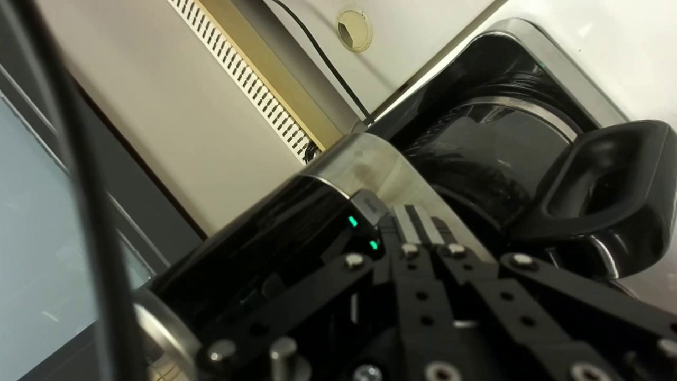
Prompt: Let me know the depth of the carafe handle. Use m. If something is missing from the image, reply none.
Response: ~0.200 m

Prompt: Looking at this photo, what's the depth of the point at x=364, y=77? Use m.
Response: ~0.712 m

